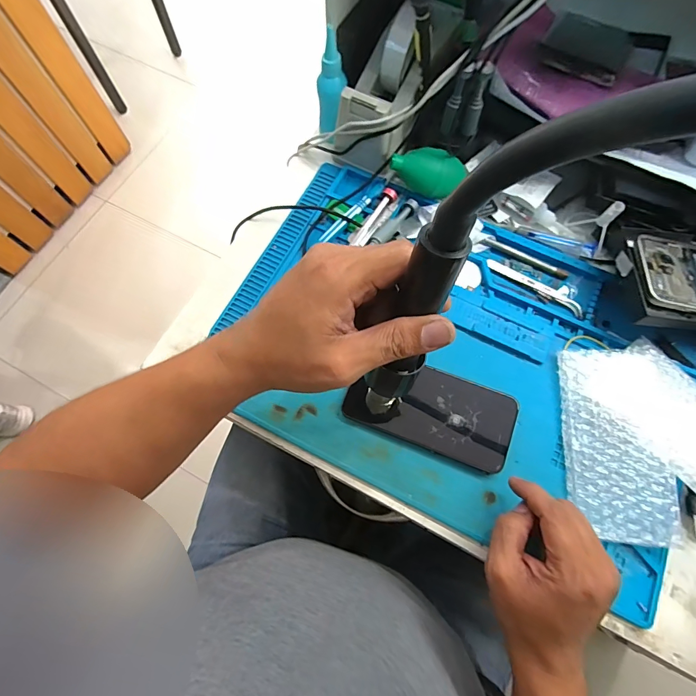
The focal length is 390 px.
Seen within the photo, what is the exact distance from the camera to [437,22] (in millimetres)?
443

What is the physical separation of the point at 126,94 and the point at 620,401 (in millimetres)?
1871

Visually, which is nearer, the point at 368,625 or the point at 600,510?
the point at 368,625

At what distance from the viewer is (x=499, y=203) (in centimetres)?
46.4

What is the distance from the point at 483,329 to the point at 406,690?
0.312 m

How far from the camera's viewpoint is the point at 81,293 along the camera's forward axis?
1.371 meters

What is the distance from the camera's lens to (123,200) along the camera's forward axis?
1.422 m

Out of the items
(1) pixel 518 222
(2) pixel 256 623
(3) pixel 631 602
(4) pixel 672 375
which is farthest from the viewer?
(1) pixel 518 222

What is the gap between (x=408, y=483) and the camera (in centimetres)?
36.9

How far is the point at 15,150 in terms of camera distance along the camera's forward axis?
43.32 inches

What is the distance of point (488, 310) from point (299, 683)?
35.6 cm

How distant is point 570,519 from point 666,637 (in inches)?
6.18

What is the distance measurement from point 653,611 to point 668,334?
26.9 centimetres

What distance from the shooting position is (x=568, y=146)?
14.0 cm

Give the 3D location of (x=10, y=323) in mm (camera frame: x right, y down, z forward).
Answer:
(-1081, -78, 1258)

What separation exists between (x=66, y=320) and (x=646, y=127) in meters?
1.622

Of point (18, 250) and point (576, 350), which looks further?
point (18, 250)

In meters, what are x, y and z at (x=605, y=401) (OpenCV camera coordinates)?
(0.249, 0.051, 0.374)

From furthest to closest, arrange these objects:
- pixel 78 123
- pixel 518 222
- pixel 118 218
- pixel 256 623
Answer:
pixel 118 218
pixel 78 123
pixel 518 222
pixel 256 623

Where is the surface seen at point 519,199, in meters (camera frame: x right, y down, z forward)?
(0.197, -0.171, 0.449)

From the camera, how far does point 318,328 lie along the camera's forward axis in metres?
0.217

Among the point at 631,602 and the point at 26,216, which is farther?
the point at 26,216

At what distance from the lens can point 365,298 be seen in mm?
228
